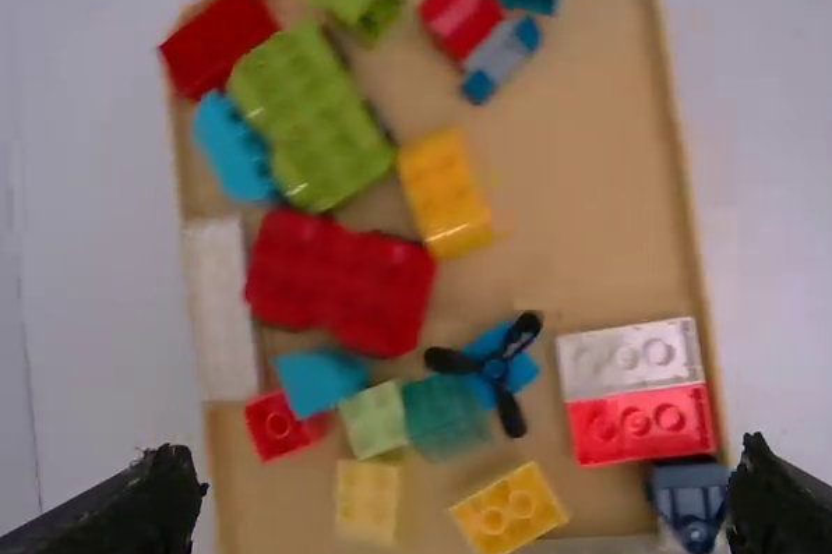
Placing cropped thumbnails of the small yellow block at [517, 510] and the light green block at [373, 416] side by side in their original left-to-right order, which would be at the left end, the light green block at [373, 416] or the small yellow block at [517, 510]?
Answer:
the light green block
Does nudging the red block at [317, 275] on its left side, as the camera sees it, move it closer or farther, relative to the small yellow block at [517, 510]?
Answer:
closer
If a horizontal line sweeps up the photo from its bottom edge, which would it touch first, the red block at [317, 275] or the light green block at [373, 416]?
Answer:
the light green block
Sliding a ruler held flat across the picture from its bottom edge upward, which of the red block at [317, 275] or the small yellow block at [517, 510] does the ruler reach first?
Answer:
the small yellow block
